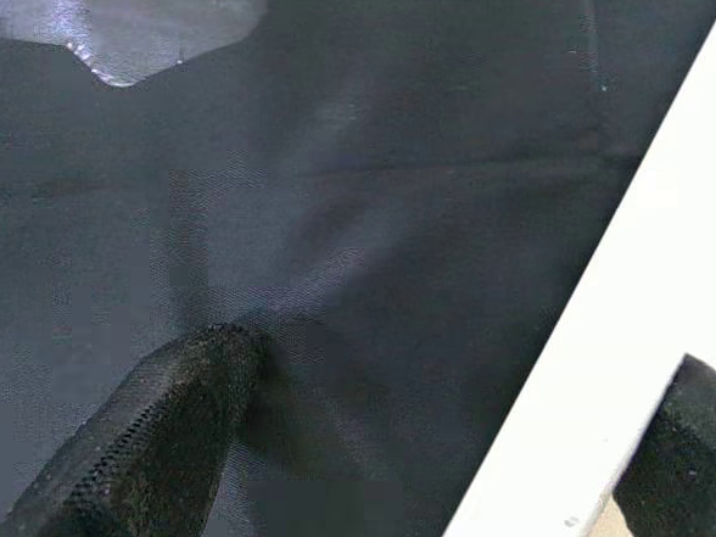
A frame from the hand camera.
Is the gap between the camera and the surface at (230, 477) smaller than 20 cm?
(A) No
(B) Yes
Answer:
B
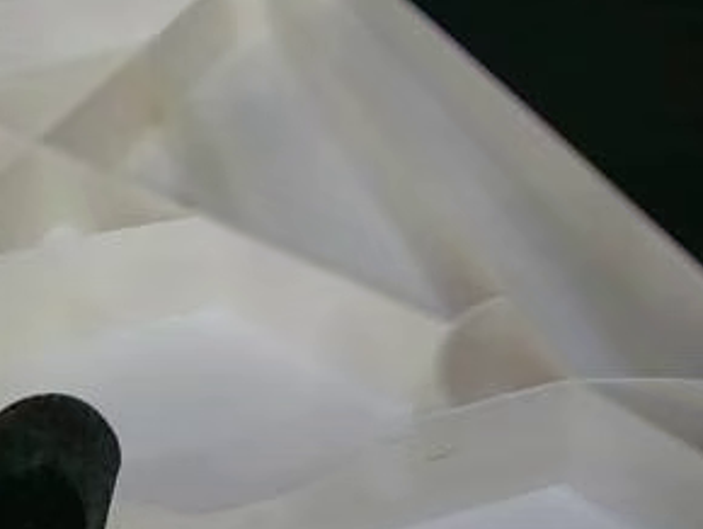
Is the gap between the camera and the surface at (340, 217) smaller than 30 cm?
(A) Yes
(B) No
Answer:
B
